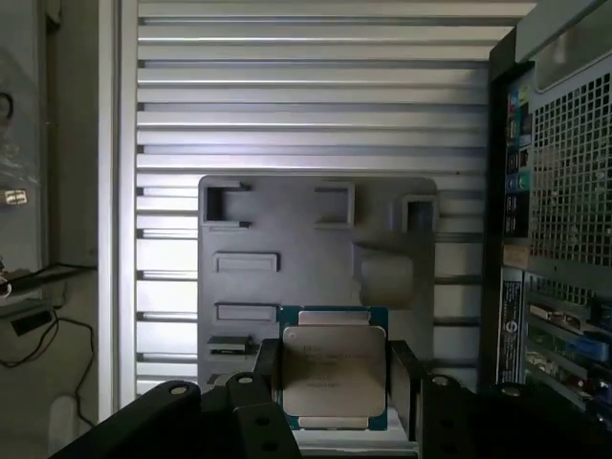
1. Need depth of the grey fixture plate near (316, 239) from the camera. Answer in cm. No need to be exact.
approximately 34 centimetres
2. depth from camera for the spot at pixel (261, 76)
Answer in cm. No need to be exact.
approximately 35 centimetres
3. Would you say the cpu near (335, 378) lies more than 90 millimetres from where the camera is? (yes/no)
yes
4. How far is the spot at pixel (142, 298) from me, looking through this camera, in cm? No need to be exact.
approximately 36 centimetres
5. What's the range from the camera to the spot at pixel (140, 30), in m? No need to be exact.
approximately 0.35 metres
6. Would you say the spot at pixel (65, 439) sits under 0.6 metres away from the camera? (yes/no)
no
